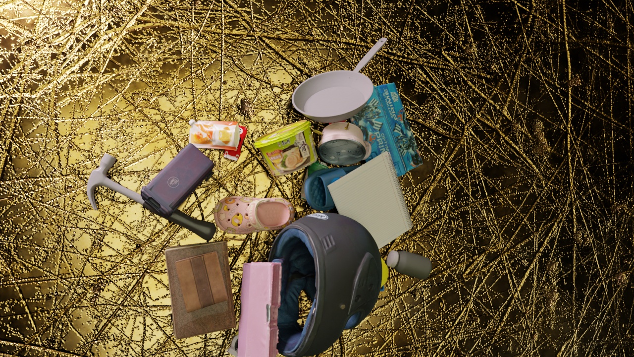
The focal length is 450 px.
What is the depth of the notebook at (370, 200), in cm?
114.5
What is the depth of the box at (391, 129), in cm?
118.9
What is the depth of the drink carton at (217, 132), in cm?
109.4
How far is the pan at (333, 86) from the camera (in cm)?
115.6
